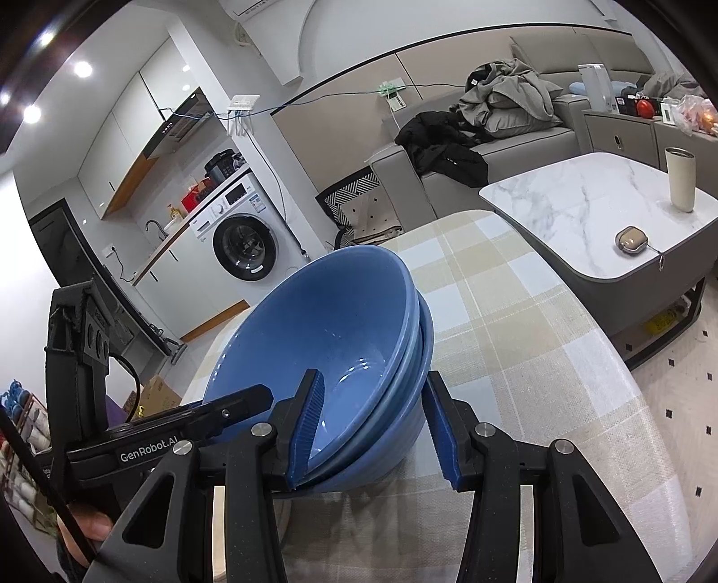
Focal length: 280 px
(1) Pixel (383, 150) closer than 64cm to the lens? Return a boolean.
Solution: False
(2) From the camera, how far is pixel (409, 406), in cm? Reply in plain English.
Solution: Its depth is about 11cm.
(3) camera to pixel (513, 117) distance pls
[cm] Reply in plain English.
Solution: Its depth is about 122cm.
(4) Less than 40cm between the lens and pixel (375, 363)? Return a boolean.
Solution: True
